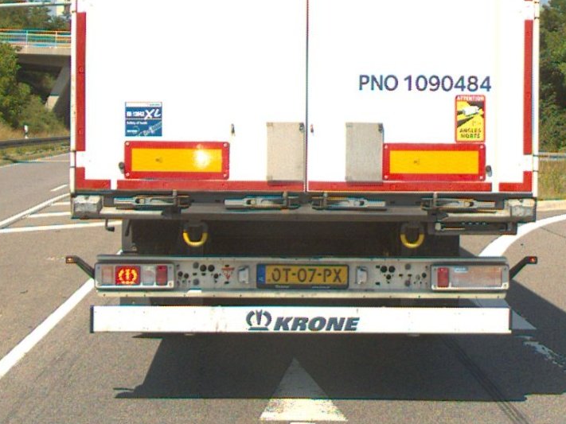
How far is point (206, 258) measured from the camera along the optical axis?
354 inches

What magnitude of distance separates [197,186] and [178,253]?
73.7 inches

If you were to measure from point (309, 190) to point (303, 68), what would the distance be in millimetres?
715

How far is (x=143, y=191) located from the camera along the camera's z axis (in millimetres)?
6975

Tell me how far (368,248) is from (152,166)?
3.01 metres

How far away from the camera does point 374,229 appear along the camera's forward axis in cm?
900

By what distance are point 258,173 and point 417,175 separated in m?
0.94

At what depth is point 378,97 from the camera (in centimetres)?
717

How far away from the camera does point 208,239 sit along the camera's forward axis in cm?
872

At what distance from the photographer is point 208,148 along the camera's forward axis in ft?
22.8

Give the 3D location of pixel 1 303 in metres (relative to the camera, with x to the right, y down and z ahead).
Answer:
(-2.41, 0.74, 11.14)

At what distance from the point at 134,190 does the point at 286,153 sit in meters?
0.90

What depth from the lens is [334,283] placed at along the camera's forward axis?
7372mm

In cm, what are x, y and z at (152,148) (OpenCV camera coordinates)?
(-70, -33, 692)

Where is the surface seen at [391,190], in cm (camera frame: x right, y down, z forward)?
(59, -11, 696)

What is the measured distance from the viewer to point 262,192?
7.06 metres

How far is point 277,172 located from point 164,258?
165 centimetres

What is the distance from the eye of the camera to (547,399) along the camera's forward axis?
7.14 m
